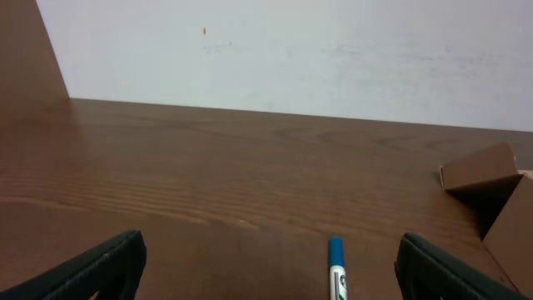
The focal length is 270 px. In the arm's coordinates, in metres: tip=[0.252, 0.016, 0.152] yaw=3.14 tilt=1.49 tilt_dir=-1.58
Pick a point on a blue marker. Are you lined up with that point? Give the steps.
Blue marker: at (337, 272)
Going straight down, the gripper lands: below the image
Offset right in the image ~ 0.073 m
Offset up in the image ~ 0.098 m
Image right, in the arm's axes = (cos(yaw), sin(yaw)) = (cos(3.14), sin(3.14)) = (-1.000, 0.002)
Image up, in the arm's axes = (-sin(yaw), cos(yaw)) = (-0.002, -1.000)
Move = offset right * image right + offset up * image up = 0.073 * (-1.000, 0.002) + 0.098 * (-0.002, -1.000) = (-0.073, -0.098) m
New position = tip + move = (0.252, 0.016) + (-0.073, -0.098) = (0.179, -0.082) m
Distance to move = sqrt((-0.073)**2 + (-0.098)**2) = 0.122 m
Lined up (within 0.02 m)? 0.122 >= 0.02, so no
